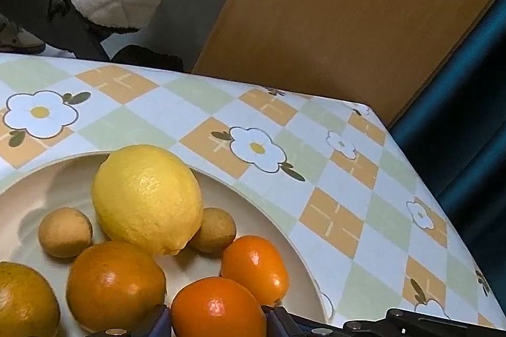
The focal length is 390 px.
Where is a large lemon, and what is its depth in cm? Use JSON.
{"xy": [147, 194], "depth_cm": 17.9}
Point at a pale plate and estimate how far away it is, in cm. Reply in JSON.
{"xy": [2, 234], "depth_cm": 17.5}
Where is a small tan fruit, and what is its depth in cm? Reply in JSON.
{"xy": [66, 231], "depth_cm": 17.9}
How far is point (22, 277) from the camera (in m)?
0.14
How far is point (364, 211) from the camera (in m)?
0.34
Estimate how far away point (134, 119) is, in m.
0.29
